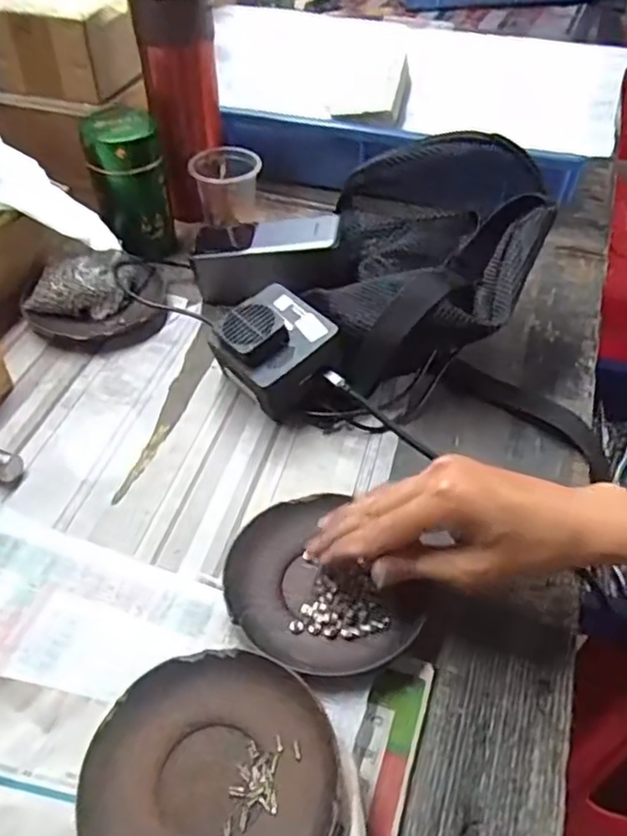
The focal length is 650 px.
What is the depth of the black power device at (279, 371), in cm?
48.3
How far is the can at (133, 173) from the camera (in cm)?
59.2
